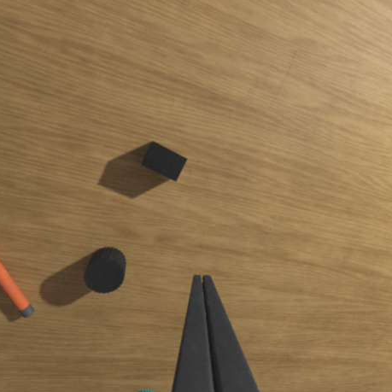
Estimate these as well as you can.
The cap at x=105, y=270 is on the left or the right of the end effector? That's left.
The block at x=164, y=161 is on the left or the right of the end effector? That's left.
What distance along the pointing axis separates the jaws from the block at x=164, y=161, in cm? Approximately 11.3 centimetres.
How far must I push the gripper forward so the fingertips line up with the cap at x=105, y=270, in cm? 8.6 centimetres ahead.
